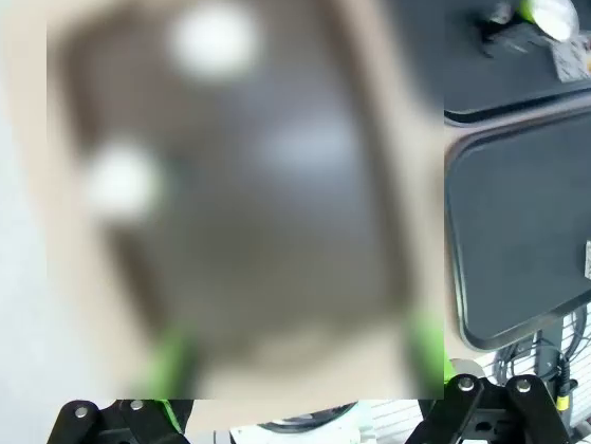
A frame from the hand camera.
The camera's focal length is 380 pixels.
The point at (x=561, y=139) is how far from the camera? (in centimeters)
37.8 cm
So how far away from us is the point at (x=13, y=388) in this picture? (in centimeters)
41.7 cm
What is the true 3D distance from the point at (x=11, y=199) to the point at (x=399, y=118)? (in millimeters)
434 mm
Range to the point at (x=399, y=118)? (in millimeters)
363 mm
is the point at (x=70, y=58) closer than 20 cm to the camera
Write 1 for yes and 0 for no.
0
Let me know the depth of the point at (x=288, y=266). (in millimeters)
386 mm
